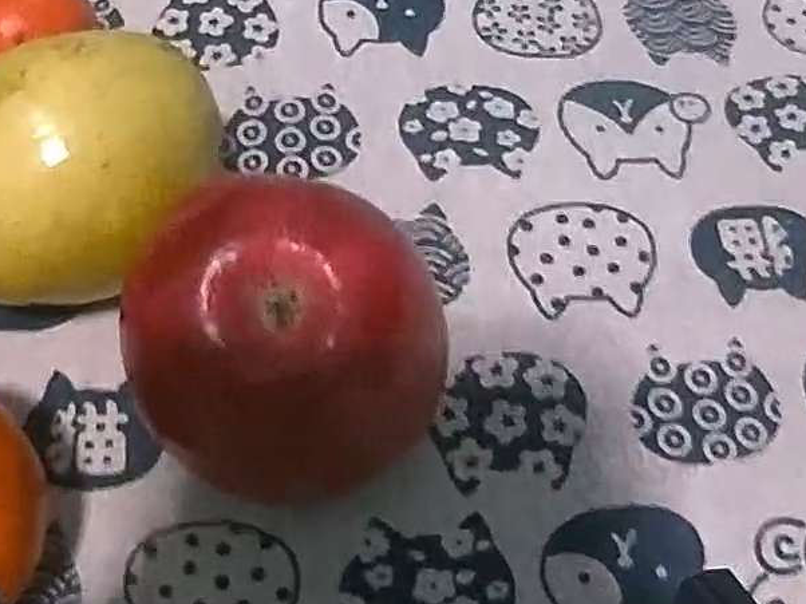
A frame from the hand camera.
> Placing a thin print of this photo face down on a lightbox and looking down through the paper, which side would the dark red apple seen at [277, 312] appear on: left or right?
right
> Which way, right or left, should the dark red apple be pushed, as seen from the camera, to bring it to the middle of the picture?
right
